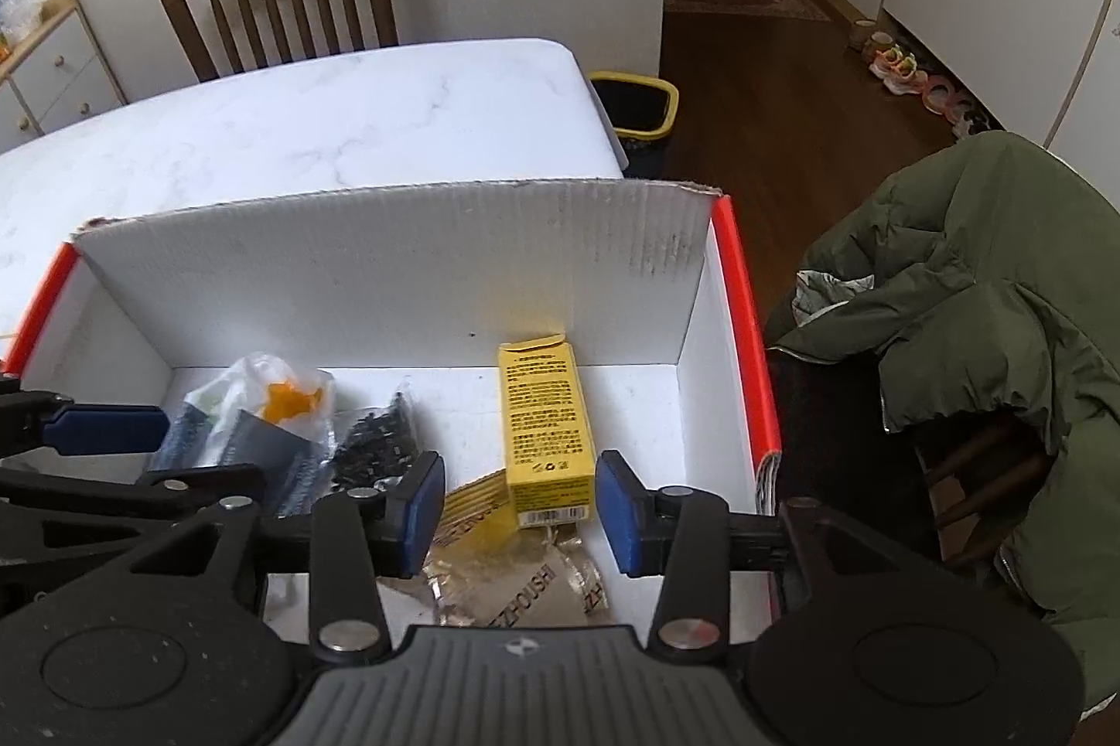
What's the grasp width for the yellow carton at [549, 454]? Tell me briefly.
Somewhere near 3.1 centimetres.
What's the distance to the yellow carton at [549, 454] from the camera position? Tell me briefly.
Looks like 19.9 centimetres.
